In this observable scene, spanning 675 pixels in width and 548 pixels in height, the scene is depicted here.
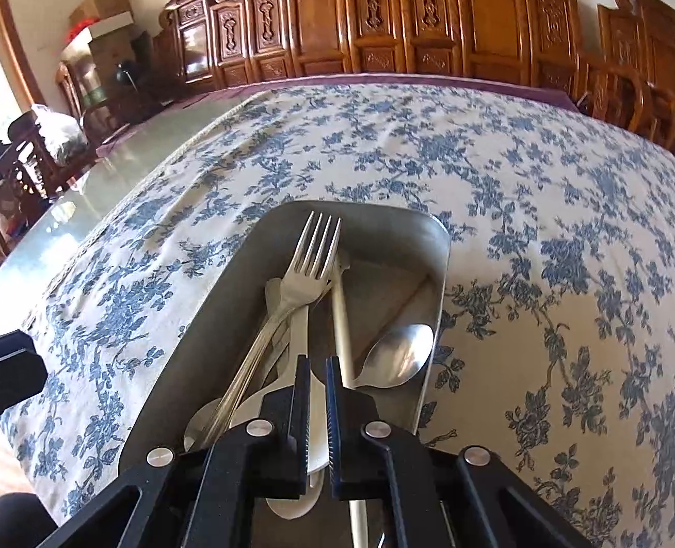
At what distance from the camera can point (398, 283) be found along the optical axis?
8.63 inches

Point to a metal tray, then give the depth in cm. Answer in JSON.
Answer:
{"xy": [226, 291], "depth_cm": 17.8}

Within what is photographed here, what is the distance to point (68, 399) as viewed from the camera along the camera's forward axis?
183 millimetres

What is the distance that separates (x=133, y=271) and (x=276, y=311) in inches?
7.73

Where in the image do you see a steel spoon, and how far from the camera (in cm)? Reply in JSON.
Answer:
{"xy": [398, 355], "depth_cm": 16.5}

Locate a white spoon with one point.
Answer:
[317,430]

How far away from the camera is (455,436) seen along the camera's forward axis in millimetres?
147

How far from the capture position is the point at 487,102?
45.9 cm

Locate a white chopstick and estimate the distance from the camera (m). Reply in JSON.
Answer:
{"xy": [342, 316], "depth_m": 0.187}

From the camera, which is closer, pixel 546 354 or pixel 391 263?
pixel 546 354

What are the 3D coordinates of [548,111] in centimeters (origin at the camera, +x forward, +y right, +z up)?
(43.5, 39.5, 30.2)

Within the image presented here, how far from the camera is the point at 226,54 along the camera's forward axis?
4.041 feet

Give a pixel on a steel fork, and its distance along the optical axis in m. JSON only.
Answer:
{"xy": [311, 260], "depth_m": 0.193}

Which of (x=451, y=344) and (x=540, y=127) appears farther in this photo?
(x=540, y=127)

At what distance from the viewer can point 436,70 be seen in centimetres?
99.5

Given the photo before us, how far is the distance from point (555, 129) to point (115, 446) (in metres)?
0.657

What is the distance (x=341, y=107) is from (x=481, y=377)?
0.478 meters

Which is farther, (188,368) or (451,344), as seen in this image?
(451,344)

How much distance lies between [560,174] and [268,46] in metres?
1.375

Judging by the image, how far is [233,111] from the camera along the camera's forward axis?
1.870 feet

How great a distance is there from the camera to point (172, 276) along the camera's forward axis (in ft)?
0.859

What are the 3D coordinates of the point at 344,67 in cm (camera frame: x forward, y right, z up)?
(111.7, 4.2, 85.3)
